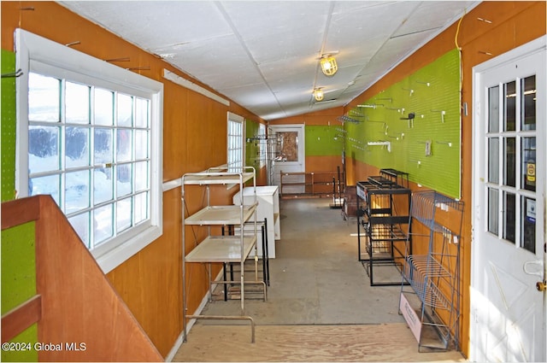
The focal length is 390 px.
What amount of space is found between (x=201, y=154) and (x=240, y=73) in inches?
34.4

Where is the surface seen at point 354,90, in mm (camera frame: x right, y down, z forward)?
(1489, -1686, 7172)

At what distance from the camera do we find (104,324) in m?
1.28

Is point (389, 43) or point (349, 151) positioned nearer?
point (389, 43)

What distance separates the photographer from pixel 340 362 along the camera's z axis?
2.70m

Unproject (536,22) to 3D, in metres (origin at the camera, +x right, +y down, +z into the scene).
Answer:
(1.30, -0.78, 1.92)

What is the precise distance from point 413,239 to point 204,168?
237 cm

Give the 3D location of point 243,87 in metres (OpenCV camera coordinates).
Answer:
(-0.36, -1.11, 4.59)

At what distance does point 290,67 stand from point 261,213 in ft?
7.33

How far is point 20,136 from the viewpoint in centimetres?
133

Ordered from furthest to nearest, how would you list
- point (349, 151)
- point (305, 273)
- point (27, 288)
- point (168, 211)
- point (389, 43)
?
point (349, 151), point (305, 273), point (389, 43), point (168, 211), point (27, 288)

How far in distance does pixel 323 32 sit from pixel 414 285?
224cm

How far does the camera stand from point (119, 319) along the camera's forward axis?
1.28m

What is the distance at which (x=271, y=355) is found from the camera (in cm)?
285

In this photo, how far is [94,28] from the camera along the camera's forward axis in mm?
1827

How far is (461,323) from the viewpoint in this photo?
289 centimetres

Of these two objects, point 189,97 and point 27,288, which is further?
point 189,97

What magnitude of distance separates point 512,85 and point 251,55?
5.88 ft

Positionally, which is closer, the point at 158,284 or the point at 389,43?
the point at 158,284

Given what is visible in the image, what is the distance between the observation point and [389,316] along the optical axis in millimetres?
3467

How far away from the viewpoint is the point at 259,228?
5227 mm

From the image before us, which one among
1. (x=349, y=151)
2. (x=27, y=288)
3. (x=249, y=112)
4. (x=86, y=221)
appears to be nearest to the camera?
(x=27, y=288)

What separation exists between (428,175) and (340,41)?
1.50 m
